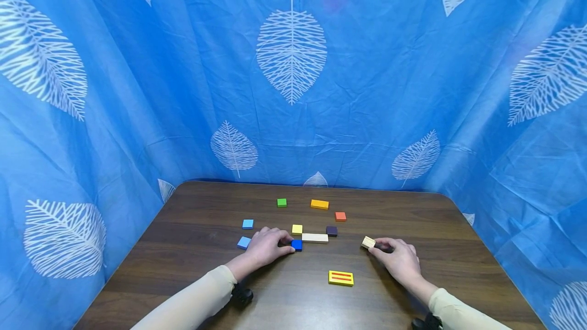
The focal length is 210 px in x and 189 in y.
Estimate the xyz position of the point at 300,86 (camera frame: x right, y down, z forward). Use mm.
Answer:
(24, -228, 558)

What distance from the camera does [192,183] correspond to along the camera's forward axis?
77.3 centimetres

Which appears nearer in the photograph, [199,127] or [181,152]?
[199,127]

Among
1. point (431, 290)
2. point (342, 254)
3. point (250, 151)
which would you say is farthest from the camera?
point (250, 151)

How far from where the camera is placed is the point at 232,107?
0.61 m

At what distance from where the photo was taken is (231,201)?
0.73m

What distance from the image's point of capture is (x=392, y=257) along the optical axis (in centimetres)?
50.5

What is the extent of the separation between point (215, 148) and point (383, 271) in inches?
25.16

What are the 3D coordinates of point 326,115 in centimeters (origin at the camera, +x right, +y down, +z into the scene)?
(10.2, -16.2, 62.5)

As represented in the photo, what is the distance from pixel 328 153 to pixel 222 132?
1.165 feet

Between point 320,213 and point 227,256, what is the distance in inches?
12.35

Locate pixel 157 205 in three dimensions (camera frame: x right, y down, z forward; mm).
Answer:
(-433, 146, 694)

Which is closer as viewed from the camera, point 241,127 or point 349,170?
point 241,127

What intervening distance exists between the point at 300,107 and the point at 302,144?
5.51 inches

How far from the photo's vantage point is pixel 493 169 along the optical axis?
0.57 metres

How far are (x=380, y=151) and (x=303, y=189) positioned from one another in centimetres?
29.9

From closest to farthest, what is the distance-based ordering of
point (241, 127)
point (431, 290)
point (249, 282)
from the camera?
1. point (431, 290)
2. point (249, 282)
3. point (241, 127)

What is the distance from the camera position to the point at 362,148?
27.83 inches

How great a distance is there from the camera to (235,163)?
76.7 centimetres

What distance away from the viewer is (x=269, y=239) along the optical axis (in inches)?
21.19

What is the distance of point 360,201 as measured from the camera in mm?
744

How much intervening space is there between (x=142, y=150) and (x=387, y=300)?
2.608ft

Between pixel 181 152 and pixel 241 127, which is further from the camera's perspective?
pixel 181 152
